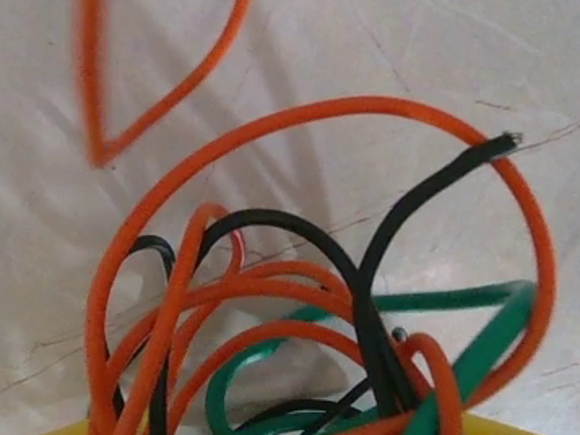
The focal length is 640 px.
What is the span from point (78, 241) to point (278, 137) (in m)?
0.033

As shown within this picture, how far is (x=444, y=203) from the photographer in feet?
0.353

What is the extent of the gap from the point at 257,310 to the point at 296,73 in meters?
0.039

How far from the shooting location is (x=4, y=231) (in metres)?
0.090

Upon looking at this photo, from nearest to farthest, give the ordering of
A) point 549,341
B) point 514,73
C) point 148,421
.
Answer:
1. point 148,421
2. point 514,73
3. point 549,341

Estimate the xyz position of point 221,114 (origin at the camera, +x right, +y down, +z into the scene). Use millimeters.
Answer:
(-10, -15, 93)

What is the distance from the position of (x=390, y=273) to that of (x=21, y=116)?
6.3 centimetres

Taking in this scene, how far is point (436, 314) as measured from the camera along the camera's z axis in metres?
0.115

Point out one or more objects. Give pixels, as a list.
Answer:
- cables (302, 343)

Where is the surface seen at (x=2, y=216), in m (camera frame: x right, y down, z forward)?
(-0.041, 0.000, 0.090)

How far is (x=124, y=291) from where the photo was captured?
0.323ft

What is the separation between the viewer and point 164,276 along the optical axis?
0.325ft

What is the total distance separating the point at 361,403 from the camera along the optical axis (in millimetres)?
116

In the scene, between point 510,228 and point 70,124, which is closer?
point 70,124

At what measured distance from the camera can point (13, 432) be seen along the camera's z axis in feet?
0.334

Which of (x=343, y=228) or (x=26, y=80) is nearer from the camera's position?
(x=26, y=80)

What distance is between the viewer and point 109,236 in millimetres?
95

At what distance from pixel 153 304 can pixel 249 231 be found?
0.019m
